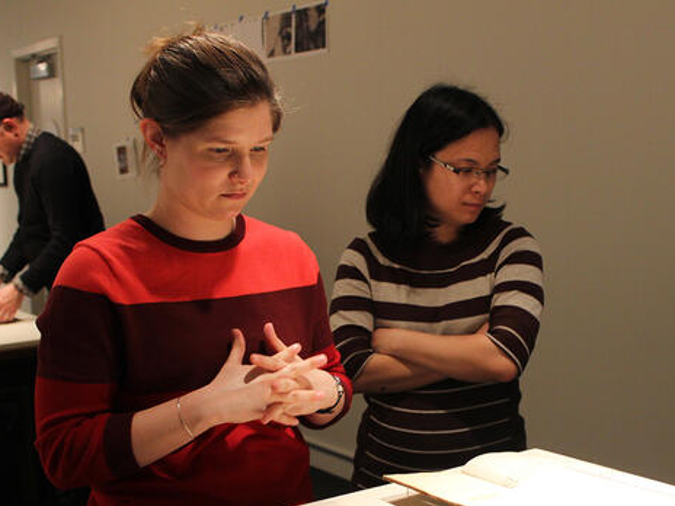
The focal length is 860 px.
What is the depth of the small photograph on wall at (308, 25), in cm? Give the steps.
Edge pixels: (311, 5), (310, 52)
Actual size ≈ 22.1 cm
Size in pixels = √((311 − 310)² + (52 − 5)²) = 47 px
Distance = focal length × actual size / size in pixels = 860 × 22.1 / 47 = 404.4 cm
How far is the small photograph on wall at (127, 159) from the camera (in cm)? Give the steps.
Edge pixels: (128, 139), (130, 176)
Actual size ≈ 24.1 cm
Size in pixels = √((130 − 128)² + (176 − 139)²) = 37 px
Distance = focal length × actual size / size in pixels = 860 × 24.1 / 37 = 560.2 cm
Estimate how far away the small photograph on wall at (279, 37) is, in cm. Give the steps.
Edge pixels: (278, 13), (278, 57)
Actual size ≈ 21.8 cm
Size in pixels = 57 − 13 = 44 px
Distance = focal length × actual size / size in pixels = 860 × 21.8 / 44 = 426.1 cm
